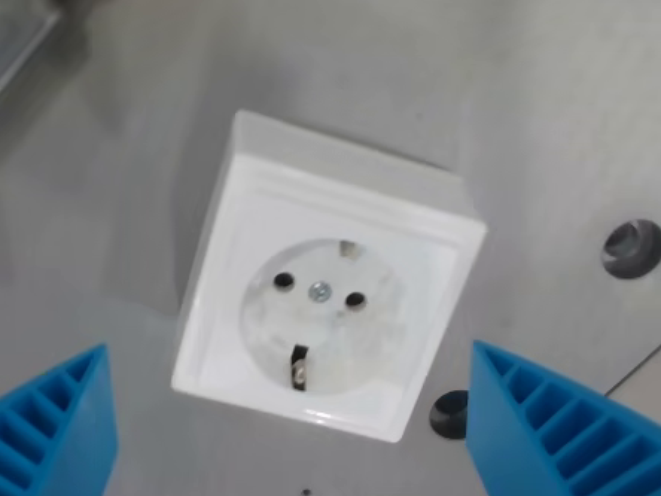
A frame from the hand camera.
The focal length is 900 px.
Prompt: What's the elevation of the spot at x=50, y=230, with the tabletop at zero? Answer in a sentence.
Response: Its height is 0 millimetres.

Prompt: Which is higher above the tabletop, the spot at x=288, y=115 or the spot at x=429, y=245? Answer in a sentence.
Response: The spot at x=429, y=245 is higher.

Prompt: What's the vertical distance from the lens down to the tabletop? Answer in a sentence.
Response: It's 246 millimetres up.

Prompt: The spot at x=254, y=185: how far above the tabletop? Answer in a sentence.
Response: Its height is 48 millimetres.

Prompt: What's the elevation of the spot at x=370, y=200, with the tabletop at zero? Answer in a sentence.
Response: It's 48 millimetres up.

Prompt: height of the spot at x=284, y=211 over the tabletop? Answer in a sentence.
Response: Its height is 50 millimetres.

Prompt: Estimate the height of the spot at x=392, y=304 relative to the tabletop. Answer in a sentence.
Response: Its height is 44 millimetres.

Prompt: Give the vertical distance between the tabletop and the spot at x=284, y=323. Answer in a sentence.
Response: Its height is 34 millimetres.

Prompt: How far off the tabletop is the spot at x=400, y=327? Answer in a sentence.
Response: Its height is 48 millimetres.

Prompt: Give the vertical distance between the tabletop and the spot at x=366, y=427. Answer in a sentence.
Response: Its height is 48 millimetres.

